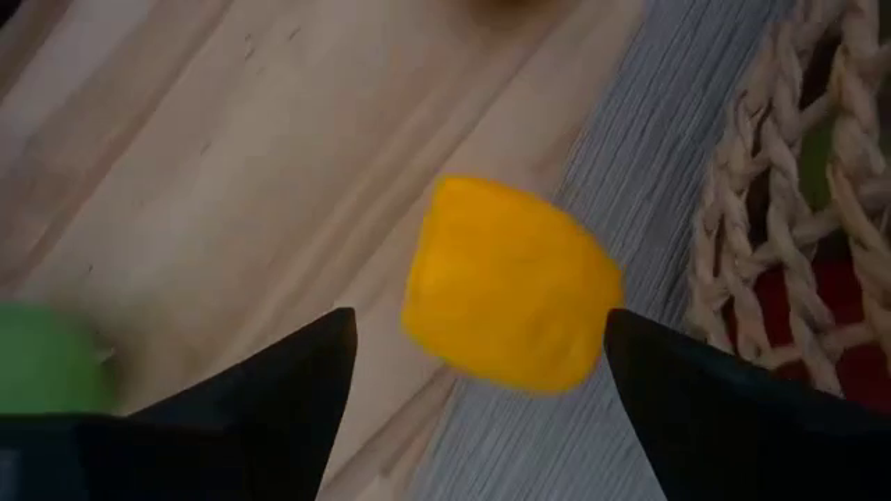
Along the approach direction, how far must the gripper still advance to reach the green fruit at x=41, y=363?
approx. 1.9 inches

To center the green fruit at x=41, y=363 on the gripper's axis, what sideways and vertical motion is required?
6.5 inches left, 1.6 inches down

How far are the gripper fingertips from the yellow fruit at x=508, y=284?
approx. 0.6 inches

